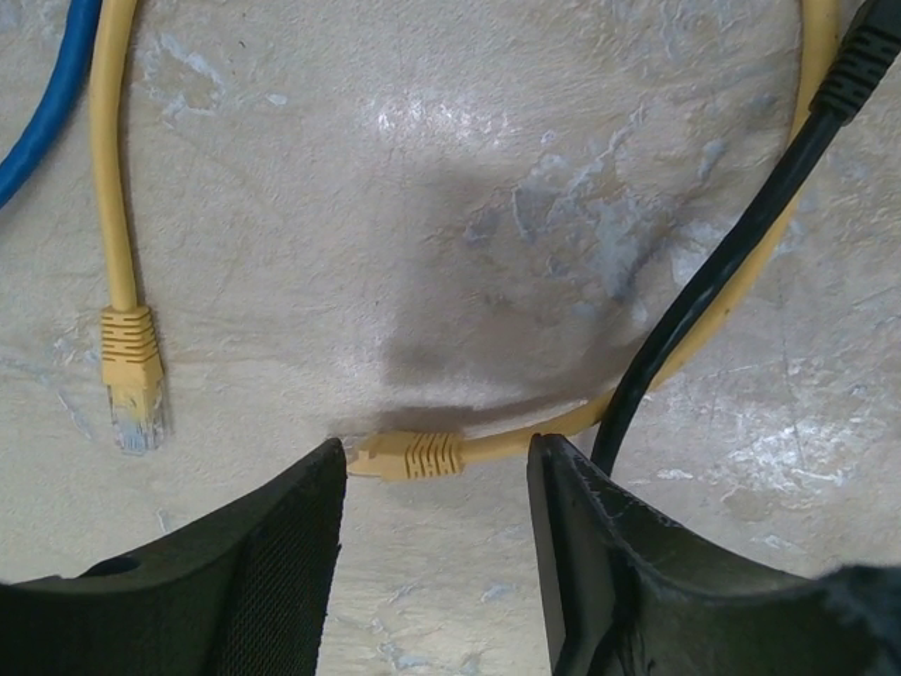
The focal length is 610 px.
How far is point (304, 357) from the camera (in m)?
0.17
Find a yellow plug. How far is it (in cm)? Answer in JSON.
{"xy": [133, 366], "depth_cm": 16.7}
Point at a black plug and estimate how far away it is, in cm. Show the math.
Location: (841, 97)
Edges: (845, 37), (888, 66)
Size in the image = sqrt((888 - 845)^2 + (66 - 37)^2) = 52 px
True size ≈ 1.0 cm
Distance from the camera = focal length * true size / size in the image = 610 * 1.0 / 52 = 11.7 cm
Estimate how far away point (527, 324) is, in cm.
15.7
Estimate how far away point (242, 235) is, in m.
0.16
